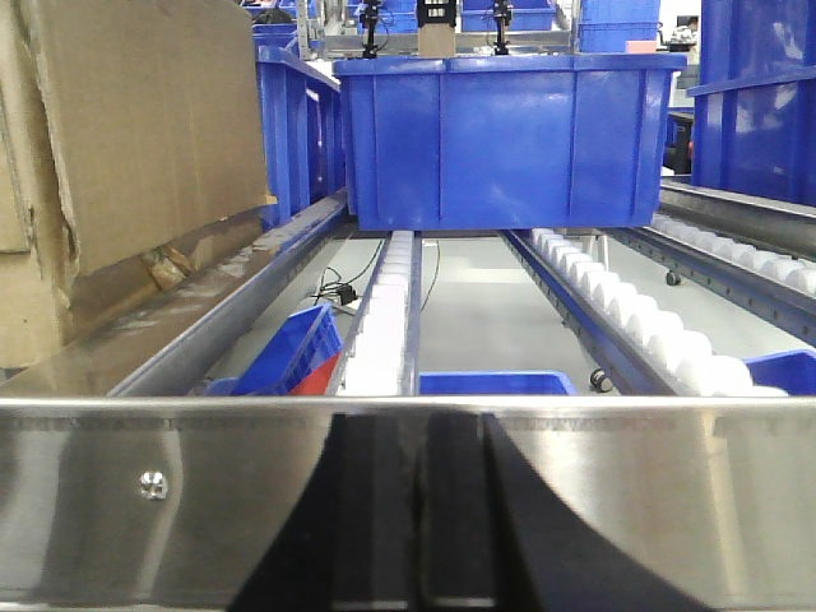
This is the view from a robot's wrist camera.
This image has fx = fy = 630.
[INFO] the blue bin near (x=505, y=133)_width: 177 millimetres
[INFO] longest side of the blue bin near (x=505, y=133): 334 millimetres
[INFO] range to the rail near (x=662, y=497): 165 millimetres
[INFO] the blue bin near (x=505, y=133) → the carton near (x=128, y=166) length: 439 millimetres
